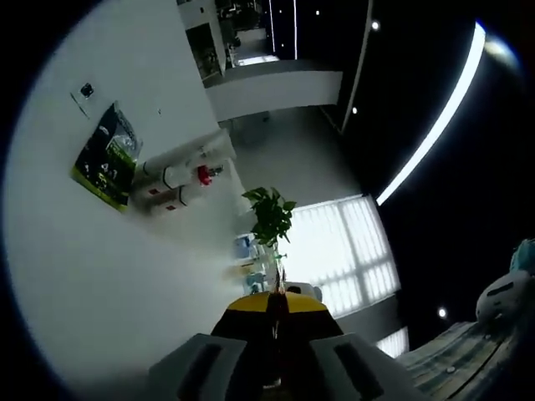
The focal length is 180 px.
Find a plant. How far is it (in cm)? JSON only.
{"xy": [272, 209], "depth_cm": 104.0}
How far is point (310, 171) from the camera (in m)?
2.821
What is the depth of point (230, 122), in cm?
327.6
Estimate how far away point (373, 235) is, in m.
2.433
